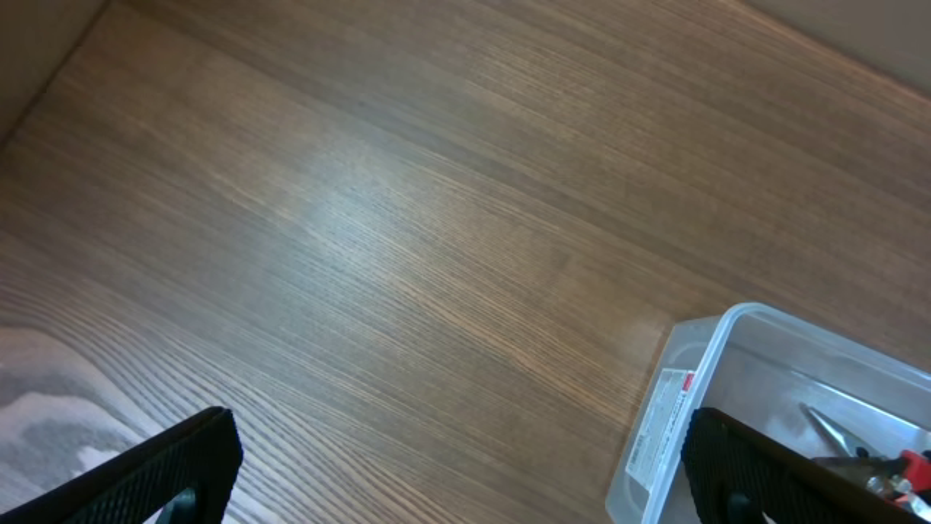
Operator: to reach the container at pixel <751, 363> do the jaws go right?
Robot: yes
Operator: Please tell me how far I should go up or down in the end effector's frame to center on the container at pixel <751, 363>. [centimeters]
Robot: down: 16.7cm
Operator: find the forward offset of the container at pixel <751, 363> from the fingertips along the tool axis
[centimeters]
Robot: 23.4cm
